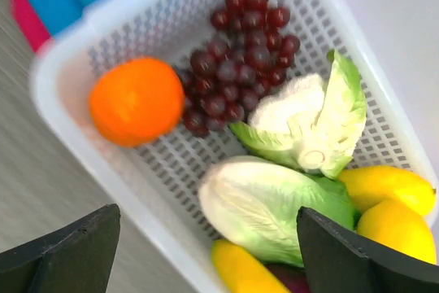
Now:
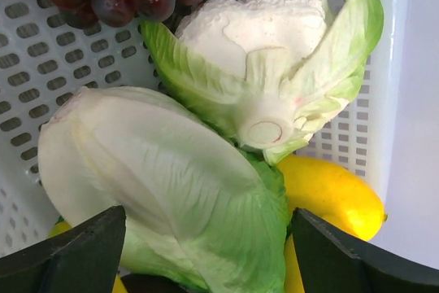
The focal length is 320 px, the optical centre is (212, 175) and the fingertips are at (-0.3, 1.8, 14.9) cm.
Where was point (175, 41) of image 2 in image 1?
[248, 127]
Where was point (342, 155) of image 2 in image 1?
[387, 158]
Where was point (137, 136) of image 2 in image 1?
[243, 179]
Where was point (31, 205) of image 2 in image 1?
[197, 235]
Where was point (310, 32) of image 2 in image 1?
[317, 98]
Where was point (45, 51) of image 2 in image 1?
[188, 154]
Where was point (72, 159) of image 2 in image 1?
[215, 198]
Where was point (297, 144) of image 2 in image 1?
[344, 159]
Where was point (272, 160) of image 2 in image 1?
[330, 174]
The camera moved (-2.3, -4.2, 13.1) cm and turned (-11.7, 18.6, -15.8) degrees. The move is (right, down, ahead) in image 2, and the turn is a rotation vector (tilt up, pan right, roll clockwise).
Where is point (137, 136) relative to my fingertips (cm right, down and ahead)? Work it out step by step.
Match in image 1: (243, 179)
Lens distortion: small
Without the rotation = (243, 179) rotated by (11.7, -18.6, 15.8) degrees = (145, 106)
Shift in y = 106 − 136 = -30 px
Pixels from centre = 106 − 175 = -69 px
Depth = (focal length × move down − pixels from centre × move ahead) / shift = (320 × (-4.2) − (-69) × 13.1) / (-30) = (-1344 − (-903.9)) / (-30) = -440.1 / (-30) = 14.7 cm
Right of the camera = (x − centre x) × depth / focal length = (137 − 212) × 14.7 / 320 = -3.4 cm
Down from the camera = (y − centre y) × depth / focal length = (136 − 175) × 14.7 / 320 = -1.8 cm
From the fingertips = (right, down, depth) − fingertips = (-3.4, -1.8, 14.7) − (-0.3, 1.8, 14.9) = (-3.1, -3.6, -0.2) cm
If I closed now, would that point be between the fingertips? no
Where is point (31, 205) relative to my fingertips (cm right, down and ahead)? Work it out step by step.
Match in image 1: (197, 235)
Lens distortion: small
Without the rotation = (197, 235) rotated by (11.7, -18.6, 15.8) degrees = (81, 150)
Shift in y = 150 − 205 = -55 px
Pixels from centre = 150 − 175 = -25 px
Depth = (focal length × move down − pixels from centre × move ahead) / shift = (320 × (-4.2) − (-25) × 13.1) / (-55) = (-1344 − (-327.5)) / (-55) = -1016.5 / (-55) = 18.5 cm
Right of the camera ≈ -10.7 cm
Down from the camera ≈ 1.7 cm
From the fingertips = (right, down, depth) − fingertips = (-10.7, 1.7, 18.5) − (-0.3, 1.8, 14.9) = (-10.4, -0.1, 3.6) cm
If I closed now, would that point be between the fingertips? no
